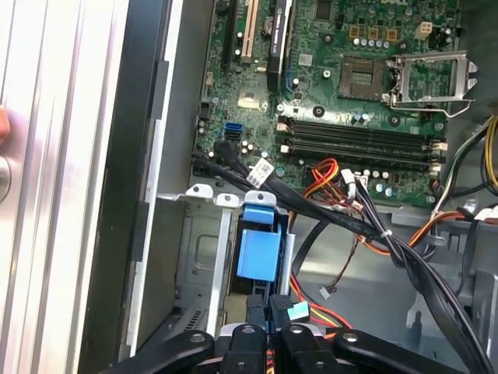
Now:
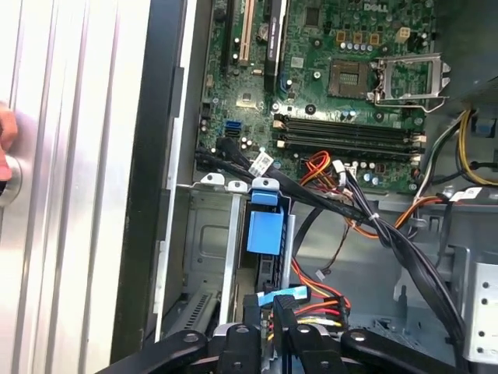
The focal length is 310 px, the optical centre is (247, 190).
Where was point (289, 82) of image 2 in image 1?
[295, 81]
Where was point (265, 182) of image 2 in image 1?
[260, 196]
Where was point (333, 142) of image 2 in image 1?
[342, 148]
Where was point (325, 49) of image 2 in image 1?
[337, 45]
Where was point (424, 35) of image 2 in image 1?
[448, 31]
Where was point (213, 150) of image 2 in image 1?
[211, 154]
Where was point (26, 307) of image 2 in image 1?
[11, 315]
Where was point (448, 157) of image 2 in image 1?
[472, 167]
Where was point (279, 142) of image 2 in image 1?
[283, 147]
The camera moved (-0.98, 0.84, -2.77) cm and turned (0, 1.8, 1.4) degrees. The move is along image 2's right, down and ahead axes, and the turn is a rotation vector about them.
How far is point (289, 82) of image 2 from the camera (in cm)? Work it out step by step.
Same point in image 1: (295, 81)
Lens distortion: small
Corrected for the turn = (295, 81) rotated by (0, -1.8, -1.4) degrees = (282, 80)
Parallax in x = 282 − 289 = -7 px, too small to triangulate
Depth ≈ 33.3 cm
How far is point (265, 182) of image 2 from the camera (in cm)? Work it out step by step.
Same point in image 1: (260, 196)
Lens distortion: small
Corrected for the turn = (260, 196) rotated by (0, -1.8, -1.4) degrees = (250, 196)
Parallax in x = 250 − 265 = -15 px
Pixels from centre = 250 − 247 = 3 px
Depth = (focal length × move right − pixels from centre × move ahead) / parallax = (310 × (-0.98) − 3 × (-2.77)) / (-15) = (-303.8 − (-8.31)) / (-15) = -295.49 / (-15) = 19.7 cm
